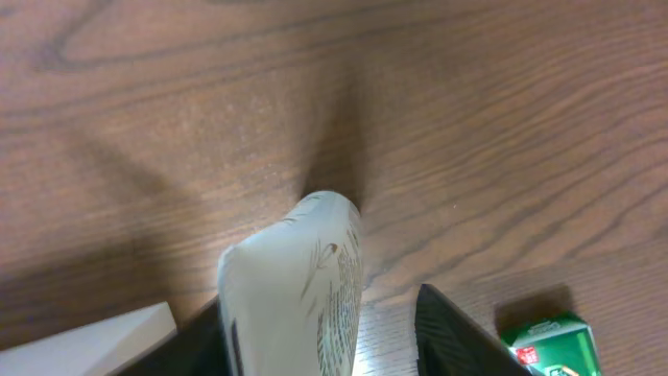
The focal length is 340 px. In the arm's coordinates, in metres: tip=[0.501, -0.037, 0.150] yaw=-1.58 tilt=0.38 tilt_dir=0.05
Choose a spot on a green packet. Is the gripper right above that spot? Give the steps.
Green packet: at (550, 345)
Spot straight below the gripper: (336, 222)
Offset right in the picture ≈ 0.146 m
Offset up in the picture ≈ -0.079 m
Picture right, in the arm's axes = (cos(yaw), sin(yaw)) = (cos(-1.58), sin(-1.58)) = (-0.009, -1.000)
Picture up, in the arm's axes = (-sin(yaw), cos(yaw)) = (1.000, -0.009)
Move = offset right × picture right + offset up × picture up = 0.146 × (-0.009, -1.000) + (-0.079) × (1.000, -0.009) = (-0.080, -0.145) m
Goal = tip + move = (0.501, -0.037) + (-0.080, -0.145) = (0.421, -0.182) m
Distance to move = √((-0.080)² + (-0.145)²) = 0.166 m
Lined up (within 0.02 m)? 0.166 ≥ 0.02, so no
